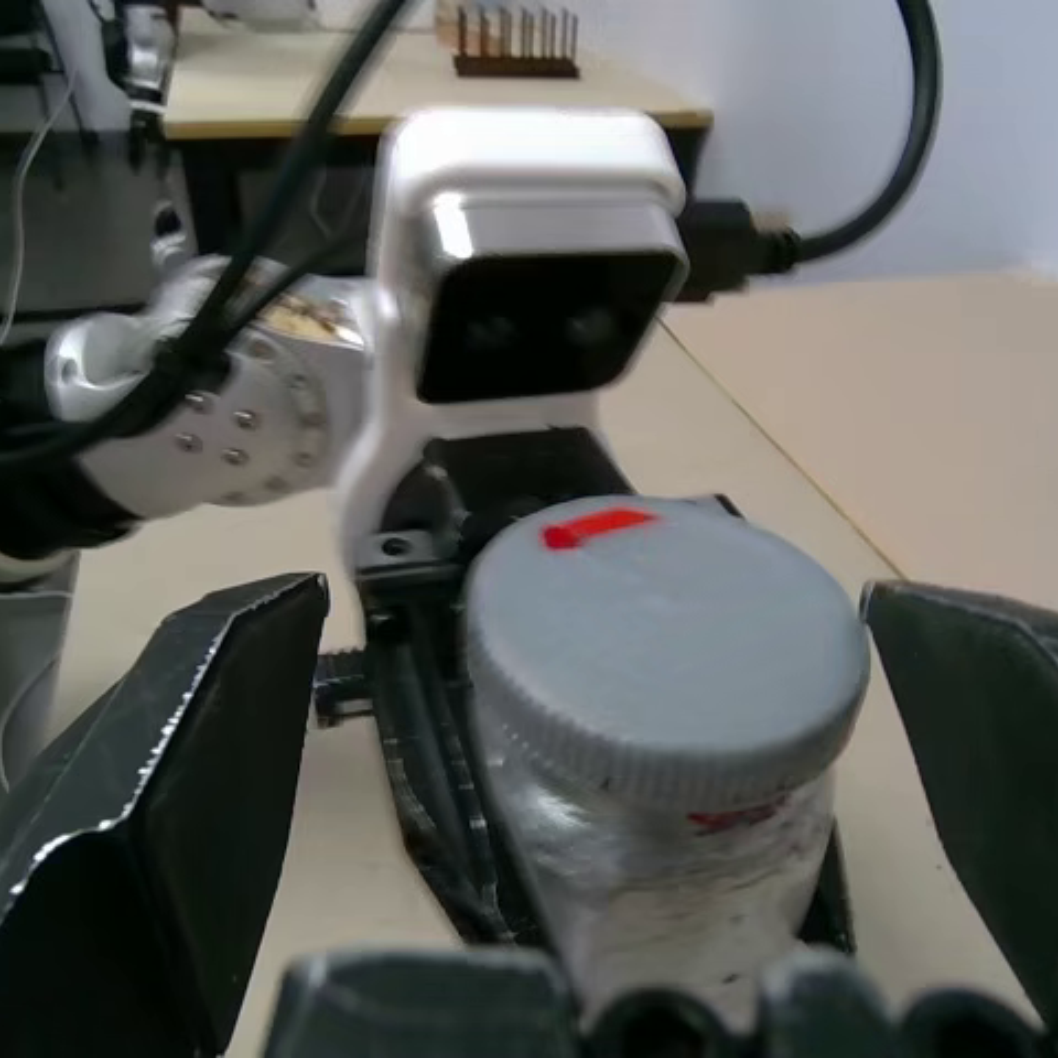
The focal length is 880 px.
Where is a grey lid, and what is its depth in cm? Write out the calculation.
Pixel: (677, 662)
Endpoints: (467, 589), (854, 712)
Apparent size = √((854 - 467)² + (712 - 589)²) = 406 px
Actual size ≈ 4.3 cm
Distance from the camera = focal length · actual size / apparent size = 880 · 4.3 / 406 = 9.3 cm
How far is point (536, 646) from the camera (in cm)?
9.0
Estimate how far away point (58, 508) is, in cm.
24.3
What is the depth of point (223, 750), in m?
0.07
